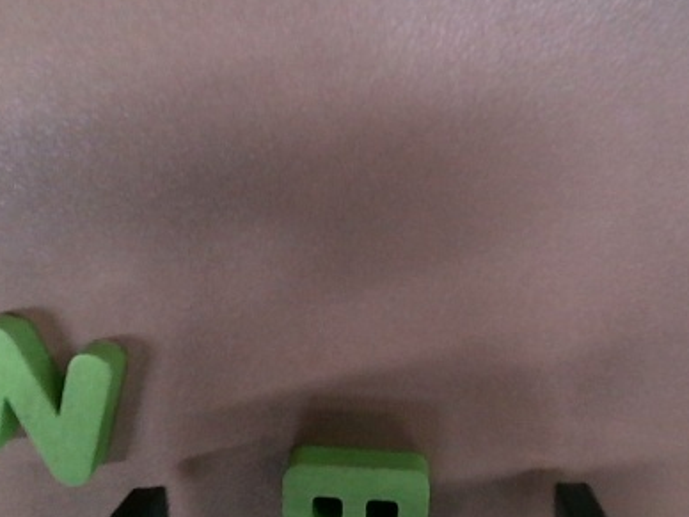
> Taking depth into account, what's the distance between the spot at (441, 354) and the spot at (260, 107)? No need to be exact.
6cm
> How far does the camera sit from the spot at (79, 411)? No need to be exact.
15cm
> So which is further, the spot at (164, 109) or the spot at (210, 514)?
the spot at (210, 514)
